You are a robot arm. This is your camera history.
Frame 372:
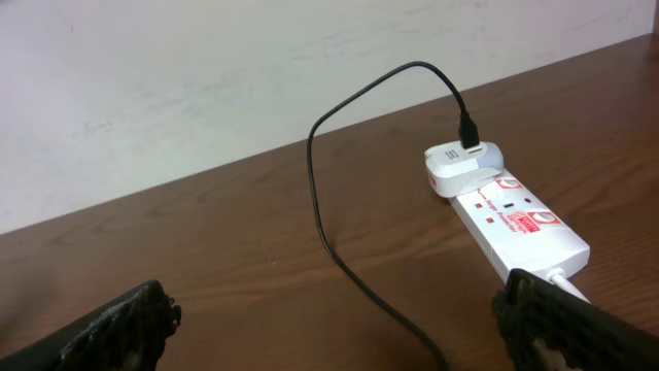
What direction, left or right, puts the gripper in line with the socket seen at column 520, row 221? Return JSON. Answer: {"estimate": "right"}
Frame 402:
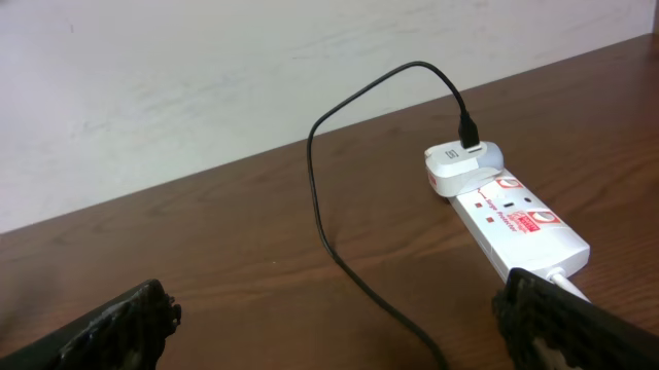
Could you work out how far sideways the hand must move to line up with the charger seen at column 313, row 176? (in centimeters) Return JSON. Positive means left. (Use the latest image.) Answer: {"left_cm": 2.1}
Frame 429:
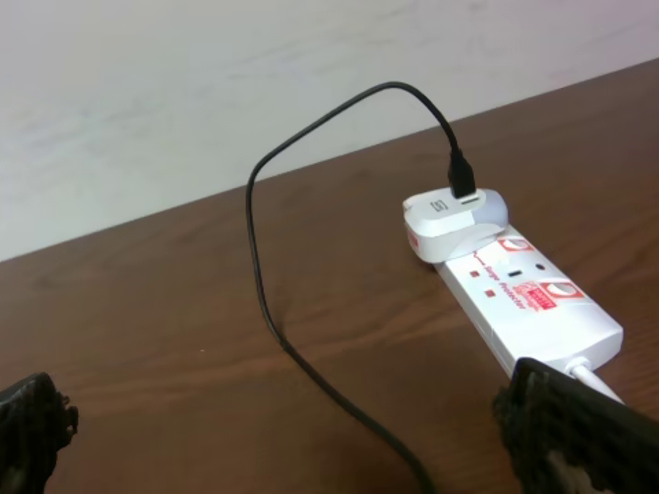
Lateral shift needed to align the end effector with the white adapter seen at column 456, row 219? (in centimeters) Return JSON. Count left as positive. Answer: {"left_cm": -13.0}
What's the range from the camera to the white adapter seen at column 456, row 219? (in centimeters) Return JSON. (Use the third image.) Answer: {"estimate_cm": 31.7}
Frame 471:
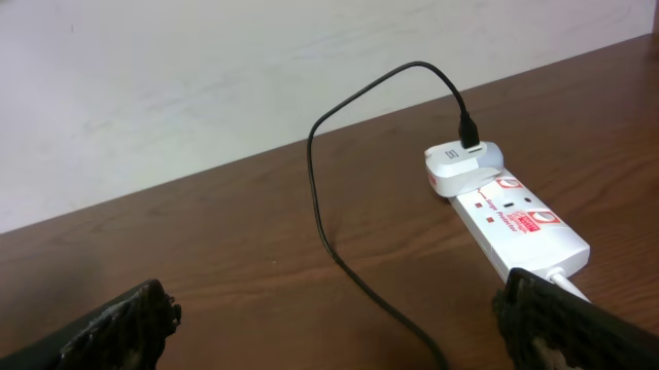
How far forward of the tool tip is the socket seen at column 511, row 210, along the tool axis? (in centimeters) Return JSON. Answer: {"estimate_cm": 18.3}
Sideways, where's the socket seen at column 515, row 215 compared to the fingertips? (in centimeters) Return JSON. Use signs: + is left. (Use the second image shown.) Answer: {"left_cm": -16.0}
